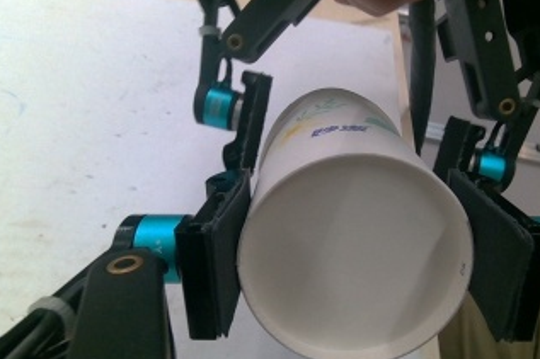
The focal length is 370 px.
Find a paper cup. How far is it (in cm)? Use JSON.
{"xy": [356, 254], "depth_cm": 8.4}
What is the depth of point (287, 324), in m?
0.086
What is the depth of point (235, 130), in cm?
13.7
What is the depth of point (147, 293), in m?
0.062
